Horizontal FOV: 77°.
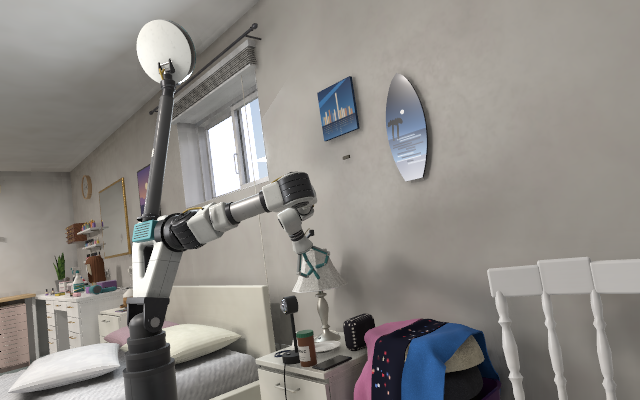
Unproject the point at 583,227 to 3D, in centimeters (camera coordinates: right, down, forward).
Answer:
(79.1, 8.3, 121.7)

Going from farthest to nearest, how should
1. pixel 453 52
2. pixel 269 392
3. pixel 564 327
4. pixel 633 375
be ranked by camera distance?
pixel 269 392 → pixel 453 52 → pixel 564 327 → pixel 633 375

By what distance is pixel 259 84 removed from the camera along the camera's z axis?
2.375 meters

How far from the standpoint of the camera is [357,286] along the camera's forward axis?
6.171ft

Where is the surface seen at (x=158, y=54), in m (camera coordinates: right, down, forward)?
(-0.637, -0.574, 1.600)

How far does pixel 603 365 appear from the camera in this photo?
1.012 meters

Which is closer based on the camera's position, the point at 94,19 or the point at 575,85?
the point at 575,85

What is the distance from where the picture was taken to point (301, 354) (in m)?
1.483

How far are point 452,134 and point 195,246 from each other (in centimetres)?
100.0

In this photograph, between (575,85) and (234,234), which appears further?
(234,234)

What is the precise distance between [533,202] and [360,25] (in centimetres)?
106.1

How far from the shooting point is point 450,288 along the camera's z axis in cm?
154.0

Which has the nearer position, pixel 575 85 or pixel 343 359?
pixel 575 85

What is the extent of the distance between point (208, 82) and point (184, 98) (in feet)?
1.217

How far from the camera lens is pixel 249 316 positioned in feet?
7.330

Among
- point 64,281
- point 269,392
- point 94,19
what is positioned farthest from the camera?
point 64,281

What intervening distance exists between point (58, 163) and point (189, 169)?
10.055ft

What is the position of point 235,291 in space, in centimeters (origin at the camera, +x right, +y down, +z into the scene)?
(-48.8, 52.8, 234.1)

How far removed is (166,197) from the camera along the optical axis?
11.089 ft

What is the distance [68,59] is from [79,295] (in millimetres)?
2050

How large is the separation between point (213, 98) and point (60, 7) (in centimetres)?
96.7

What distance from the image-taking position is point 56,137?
419.2 centimetres

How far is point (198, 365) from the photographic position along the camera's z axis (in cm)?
206.0
